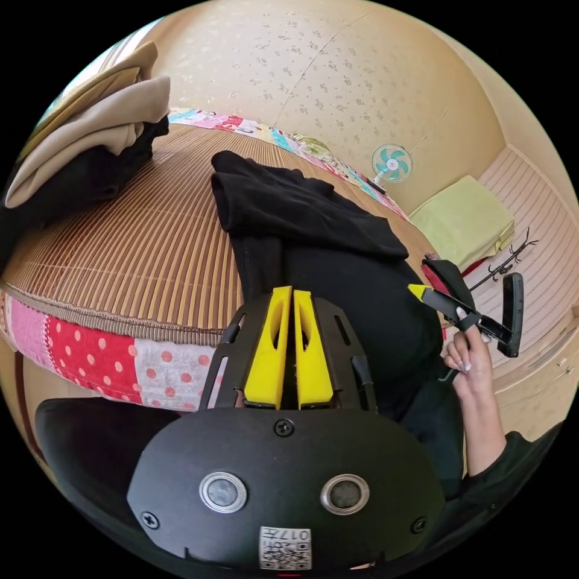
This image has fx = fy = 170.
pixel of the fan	(392, 162)
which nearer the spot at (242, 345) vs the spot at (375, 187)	The spot at (242, 345).
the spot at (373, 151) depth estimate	1183 mm.
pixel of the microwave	No microwave in this image.
